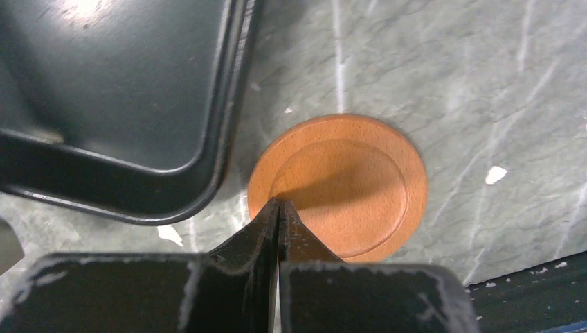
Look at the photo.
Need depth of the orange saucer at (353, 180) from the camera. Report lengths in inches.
From where the picture was taken, the orange saucer at (353, 180) is about 5.6 inches away.

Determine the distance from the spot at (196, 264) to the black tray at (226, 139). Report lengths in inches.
The real-world distance between the spot at (196, 264) and the black tray at (226, 139) is approximately 3.4 inches.

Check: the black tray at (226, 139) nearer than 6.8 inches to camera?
yes

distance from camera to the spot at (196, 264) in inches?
Measured from the camera, the spot at (196, 264) is 1.4 inches away.

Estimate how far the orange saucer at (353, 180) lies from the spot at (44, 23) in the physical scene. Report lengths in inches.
The actual distance between the spot at (44, 23) and the orange saucer at (353, 180) is close to 5.8 inches.

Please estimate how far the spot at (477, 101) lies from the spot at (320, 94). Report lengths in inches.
A string stretched from the spot at (477, 101) to the spot at (320, 94) would measure 2.8 inches.

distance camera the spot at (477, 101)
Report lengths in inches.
The camera sees the spot at (477, 101) at a depth of 5.2 inches.

